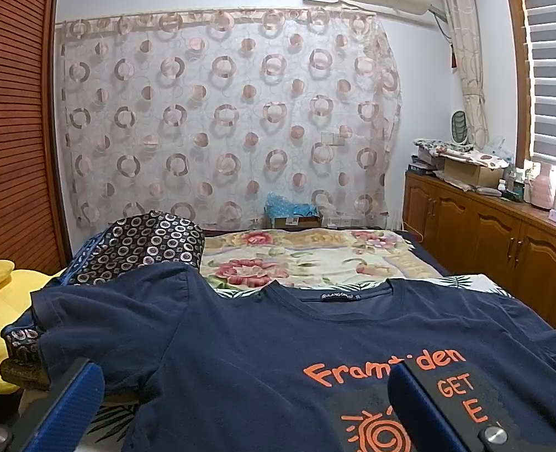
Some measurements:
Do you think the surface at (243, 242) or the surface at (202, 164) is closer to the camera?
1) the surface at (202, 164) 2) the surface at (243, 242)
2) the surface at (243, 242)
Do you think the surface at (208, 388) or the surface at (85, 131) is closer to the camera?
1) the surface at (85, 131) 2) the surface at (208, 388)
2) the surface at (208, 388)
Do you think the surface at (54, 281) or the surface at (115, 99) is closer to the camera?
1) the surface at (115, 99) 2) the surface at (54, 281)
2) the surface at (54, 281)
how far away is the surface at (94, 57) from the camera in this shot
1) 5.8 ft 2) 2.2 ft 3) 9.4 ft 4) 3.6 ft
1) 5.8 ft
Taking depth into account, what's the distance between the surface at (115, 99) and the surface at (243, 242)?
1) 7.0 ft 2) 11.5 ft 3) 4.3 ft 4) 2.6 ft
3) 4.3 ft
